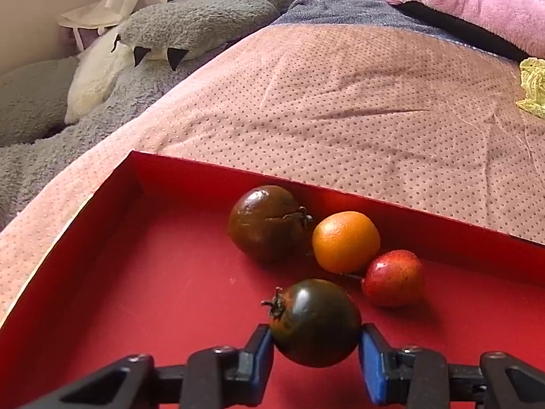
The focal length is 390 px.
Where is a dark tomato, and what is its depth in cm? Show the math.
Position in the image: (316, 323)
Edge pixels: (302, 281), (329, 365)
Size in pixels = √((329 − 302)² + (365 − 281)²) = 88 px
Real size ≈ 3.4 cm
Distance from the camera = focal length × real size ÷ size in pixels = 390 × 3.4 ÷ 88 = 15.1 cm
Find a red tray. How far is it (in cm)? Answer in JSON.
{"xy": [182, 283], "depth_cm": 19.7}
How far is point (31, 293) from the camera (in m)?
0.148
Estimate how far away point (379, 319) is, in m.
0.199
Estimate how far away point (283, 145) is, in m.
0.284
